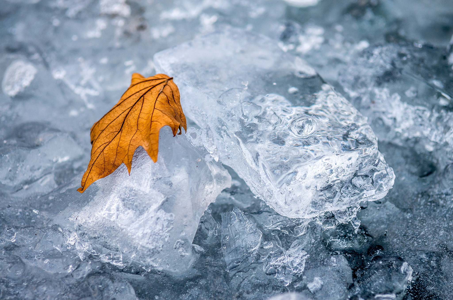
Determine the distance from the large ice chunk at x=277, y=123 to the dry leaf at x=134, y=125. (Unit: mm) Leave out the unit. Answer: 83
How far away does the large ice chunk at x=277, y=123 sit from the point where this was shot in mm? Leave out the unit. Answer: 222
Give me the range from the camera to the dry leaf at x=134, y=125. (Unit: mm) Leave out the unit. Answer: 215
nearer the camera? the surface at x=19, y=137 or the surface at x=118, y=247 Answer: surface at x=118, y=247
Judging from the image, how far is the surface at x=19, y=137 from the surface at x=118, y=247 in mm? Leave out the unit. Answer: 127
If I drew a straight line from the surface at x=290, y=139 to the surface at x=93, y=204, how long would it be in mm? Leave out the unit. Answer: 117
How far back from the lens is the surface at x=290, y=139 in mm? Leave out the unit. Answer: 215
